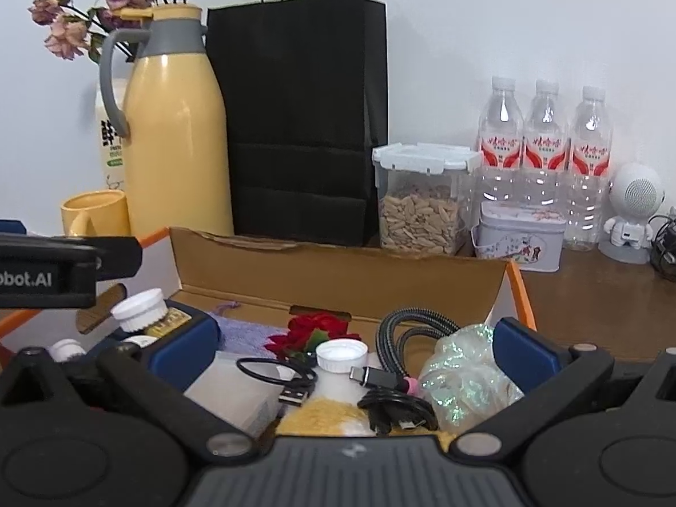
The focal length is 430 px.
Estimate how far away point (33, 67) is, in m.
0.815
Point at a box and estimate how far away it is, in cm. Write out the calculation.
Position in the image: (423, 182)
Opposite edges: (378, 194), (471, 202)
Size in the image = sqrt((471 - 378)**2 + (202 - 194)**2) = 93 px
True size ~ 11.3 cm
Depth = focal length * true size / size in the image = 430 * 11.3 / 93 = 52.2 cm
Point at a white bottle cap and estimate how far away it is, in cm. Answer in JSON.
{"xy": [70, 344], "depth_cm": 24.9}
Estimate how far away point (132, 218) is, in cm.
48.1
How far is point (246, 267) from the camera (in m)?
0.390
